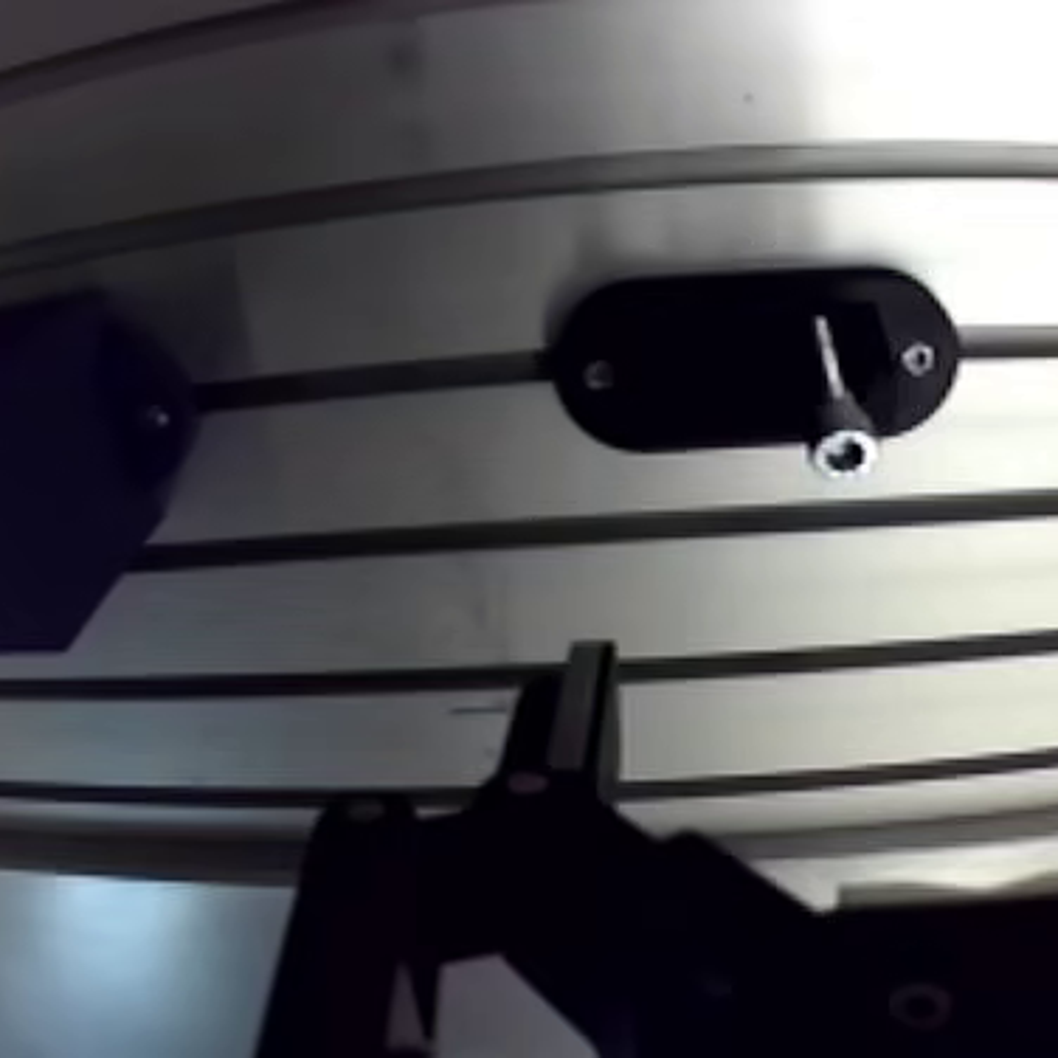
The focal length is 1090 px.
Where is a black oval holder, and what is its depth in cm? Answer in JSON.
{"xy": [687, 361], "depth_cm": 26.7}
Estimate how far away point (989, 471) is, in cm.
29.8
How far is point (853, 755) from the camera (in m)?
0.348
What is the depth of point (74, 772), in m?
0.351
